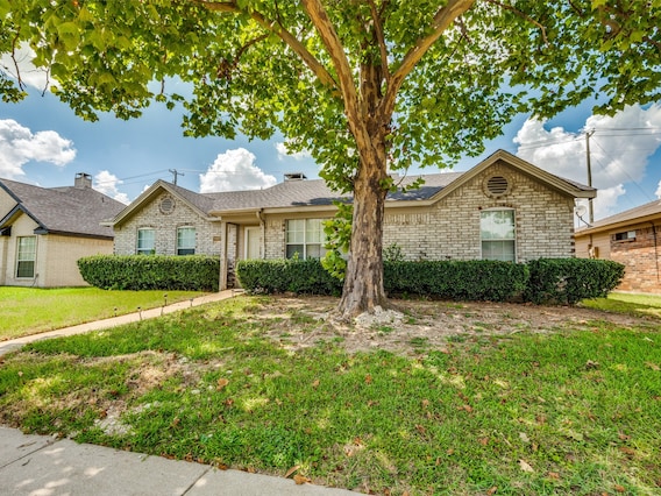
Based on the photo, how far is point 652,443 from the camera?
2672mm

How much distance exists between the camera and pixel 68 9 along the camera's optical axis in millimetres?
3234

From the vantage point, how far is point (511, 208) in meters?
10.9

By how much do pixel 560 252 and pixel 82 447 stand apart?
484 inches

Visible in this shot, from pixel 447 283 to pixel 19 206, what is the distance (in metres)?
19.3

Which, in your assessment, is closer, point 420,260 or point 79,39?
point 79,39

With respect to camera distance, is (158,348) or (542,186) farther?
(542,186)

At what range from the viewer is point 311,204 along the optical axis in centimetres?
1211

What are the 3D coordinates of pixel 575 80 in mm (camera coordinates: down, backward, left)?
(-4009, -8098, -5860)

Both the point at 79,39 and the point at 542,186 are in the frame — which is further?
the point at 542,186

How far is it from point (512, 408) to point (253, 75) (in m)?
9.11

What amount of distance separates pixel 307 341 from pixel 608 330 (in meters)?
5.48

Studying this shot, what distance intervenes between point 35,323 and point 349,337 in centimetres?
687

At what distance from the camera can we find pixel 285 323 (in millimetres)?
6679

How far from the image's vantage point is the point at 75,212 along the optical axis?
57.2ft

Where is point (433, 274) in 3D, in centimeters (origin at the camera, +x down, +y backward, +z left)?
(79, -989, -305)

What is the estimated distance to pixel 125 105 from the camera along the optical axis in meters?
8.01

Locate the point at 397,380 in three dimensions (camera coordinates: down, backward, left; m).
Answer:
(1.50, -3.74, -0.75)

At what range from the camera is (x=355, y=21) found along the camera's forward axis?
6.91m

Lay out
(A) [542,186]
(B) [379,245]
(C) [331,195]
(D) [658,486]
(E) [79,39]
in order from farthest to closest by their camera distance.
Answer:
(C) [331,195] → (A) [542,186] → (B) [379,245] → (E) [79,39] → (D) [658,486]

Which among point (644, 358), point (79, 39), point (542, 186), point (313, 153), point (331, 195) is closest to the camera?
point (79, 39)

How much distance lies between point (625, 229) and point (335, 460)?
61.0ft

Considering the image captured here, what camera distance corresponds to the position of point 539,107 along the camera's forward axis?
8643 mm
